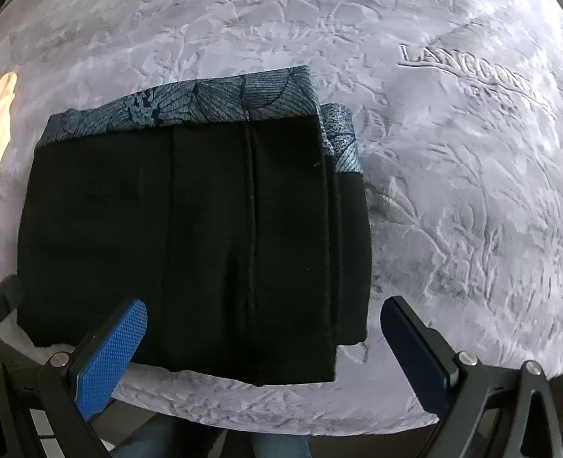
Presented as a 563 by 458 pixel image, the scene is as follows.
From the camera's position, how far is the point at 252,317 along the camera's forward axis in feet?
0.481

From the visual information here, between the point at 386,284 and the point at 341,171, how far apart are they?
8.6 cm

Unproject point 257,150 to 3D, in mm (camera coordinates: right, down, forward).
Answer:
(-14, -47, 164)

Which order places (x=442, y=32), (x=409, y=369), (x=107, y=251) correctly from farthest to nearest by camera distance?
1. (x=442, y=32)
2. (x=107, y=251)
3. (x=409, y=369)

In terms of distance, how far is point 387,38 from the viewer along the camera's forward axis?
21.8 centimetres

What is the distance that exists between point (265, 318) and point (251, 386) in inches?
3.20

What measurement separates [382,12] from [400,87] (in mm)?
102

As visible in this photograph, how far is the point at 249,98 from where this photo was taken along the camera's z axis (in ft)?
0.517

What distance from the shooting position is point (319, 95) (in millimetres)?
219

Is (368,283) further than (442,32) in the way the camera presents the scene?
No

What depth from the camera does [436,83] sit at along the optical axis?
0.689ft

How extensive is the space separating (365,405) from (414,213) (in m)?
0.150

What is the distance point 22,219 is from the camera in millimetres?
170

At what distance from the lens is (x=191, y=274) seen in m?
0.156

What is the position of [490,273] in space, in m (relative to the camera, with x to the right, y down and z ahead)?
(0.167, 0.036, 0.174)

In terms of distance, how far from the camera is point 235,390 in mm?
184

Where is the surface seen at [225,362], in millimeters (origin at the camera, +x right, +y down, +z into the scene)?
(-31, 75, 143)

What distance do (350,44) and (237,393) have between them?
1.049 ft

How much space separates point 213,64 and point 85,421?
0.278m

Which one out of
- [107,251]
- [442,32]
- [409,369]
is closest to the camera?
[409,369]

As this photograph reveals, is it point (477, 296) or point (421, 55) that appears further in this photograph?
point (421, 55)

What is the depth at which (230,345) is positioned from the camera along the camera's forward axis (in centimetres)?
14.4

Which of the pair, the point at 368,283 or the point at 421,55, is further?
the point at 421,55
